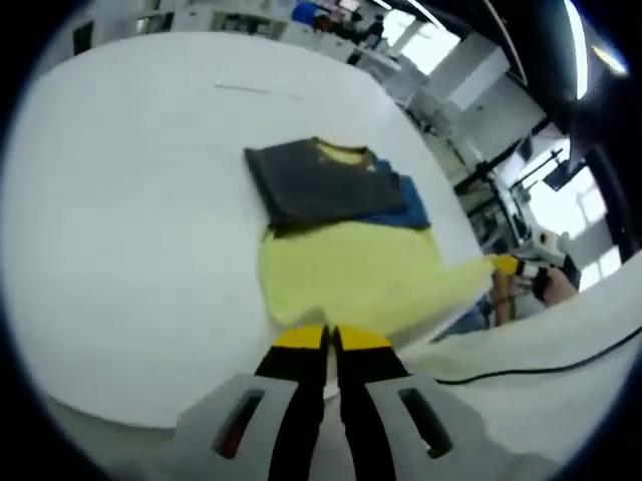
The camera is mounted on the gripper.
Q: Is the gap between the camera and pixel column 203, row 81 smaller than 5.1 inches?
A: no
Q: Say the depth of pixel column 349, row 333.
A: ~3.8 inches
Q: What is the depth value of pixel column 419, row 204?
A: ~17.3 inches
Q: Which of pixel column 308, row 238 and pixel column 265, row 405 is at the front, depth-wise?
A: pixel column 265, row 405
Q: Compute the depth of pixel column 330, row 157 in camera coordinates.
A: ~14.7 inches
